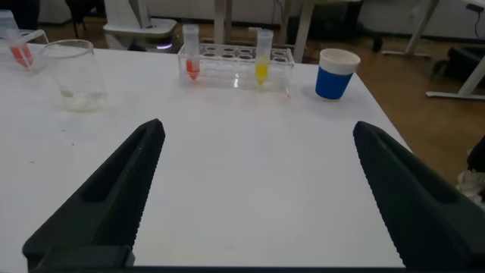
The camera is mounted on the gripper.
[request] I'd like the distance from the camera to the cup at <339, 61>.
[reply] The range from the camera to the cup at <339, 61> is 19.8 in.
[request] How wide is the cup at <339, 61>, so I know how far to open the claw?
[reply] The span of the cup at <339, 61> from edge to edge is 2.5 in.
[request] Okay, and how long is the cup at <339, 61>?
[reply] End to end, the cup at <339, 61> spans about 4.0 in.
